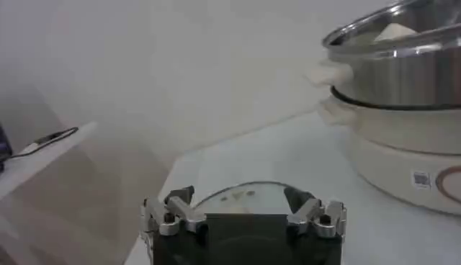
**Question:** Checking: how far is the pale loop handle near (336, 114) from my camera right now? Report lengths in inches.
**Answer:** Around 12.7 inches.

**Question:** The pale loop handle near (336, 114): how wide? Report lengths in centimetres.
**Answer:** Around 3.4 centimetres, I'd say.

